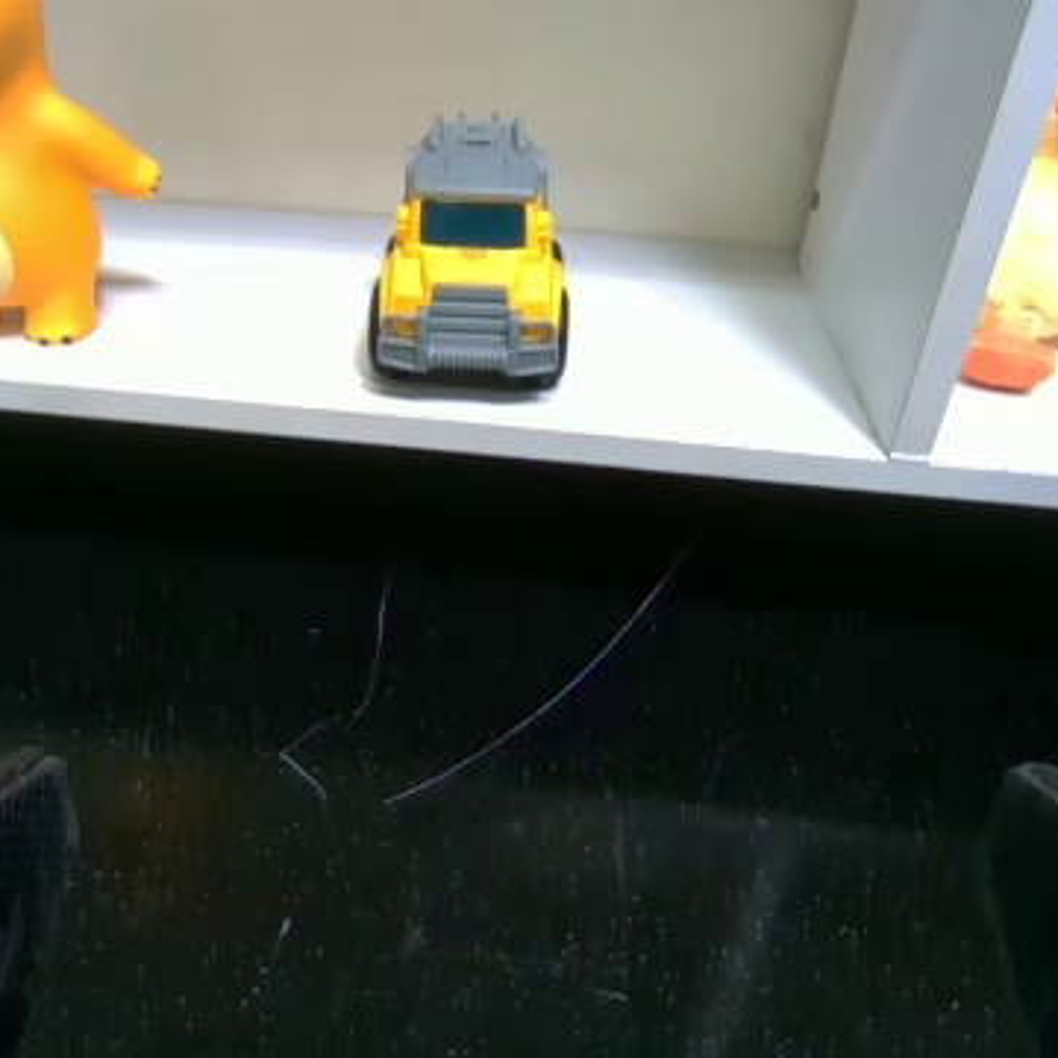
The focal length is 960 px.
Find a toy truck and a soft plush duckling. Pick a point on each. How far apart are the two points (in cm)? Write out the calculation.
Toy truck: at (468, 318), depth ≈ 28.6 cm
Soft plush duckling: at (1056, 283), depth ≈ 33.1 cm
Gap in the image plane ≈ 20.7 cm
Depth gap = 33.1 − 28.6 = 4.5 cm
Total distance = √(gap in the image plane² + depth gap²) = √(20.7² + 4.5²) = 21.2 cm
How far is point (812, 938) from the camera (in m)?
0.257
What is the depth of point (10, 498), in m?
0.419
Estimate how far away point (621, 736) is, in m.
0.316
